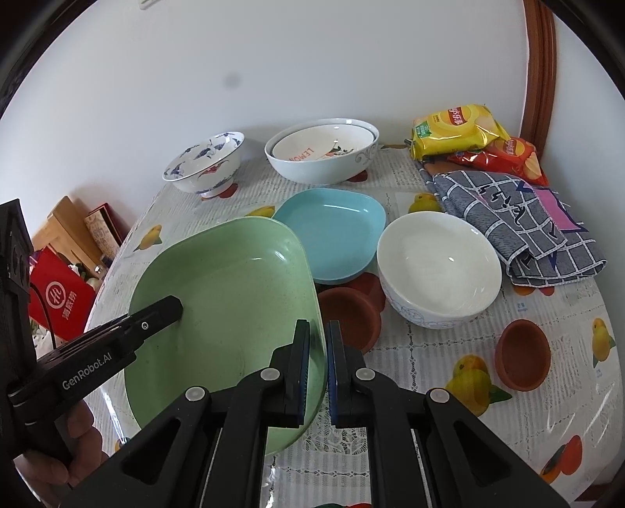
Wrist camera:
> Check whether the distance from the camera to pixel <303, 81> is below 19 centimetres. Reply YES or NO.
NO
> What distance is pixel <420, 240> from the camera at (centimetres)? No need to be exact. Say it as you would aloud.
Twenty-four centimetres
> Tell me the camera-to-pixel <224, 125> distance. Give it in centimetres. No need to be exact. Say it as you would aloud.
Forty-five centimetres
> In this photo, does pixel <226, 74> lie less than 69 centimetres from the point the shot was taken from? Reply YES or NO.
YES
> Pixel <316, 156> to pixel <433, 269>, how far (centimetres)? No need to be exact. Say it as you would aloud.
Thirty-two centimetres
